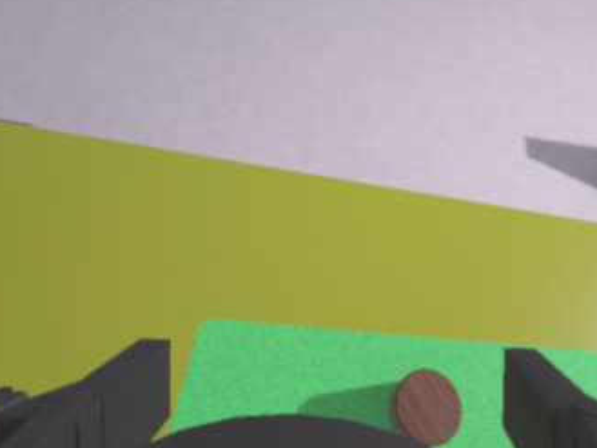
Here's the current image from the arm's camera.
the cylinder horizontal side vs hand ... right
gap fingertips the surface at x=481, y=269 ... 23 centimetres
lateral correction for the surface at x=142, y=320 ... left
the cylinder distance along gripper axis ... 10 centimetres
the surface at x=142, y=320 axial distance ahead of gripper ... 17 centimetres
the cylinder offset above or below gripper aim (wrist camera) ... down 7 centimetres
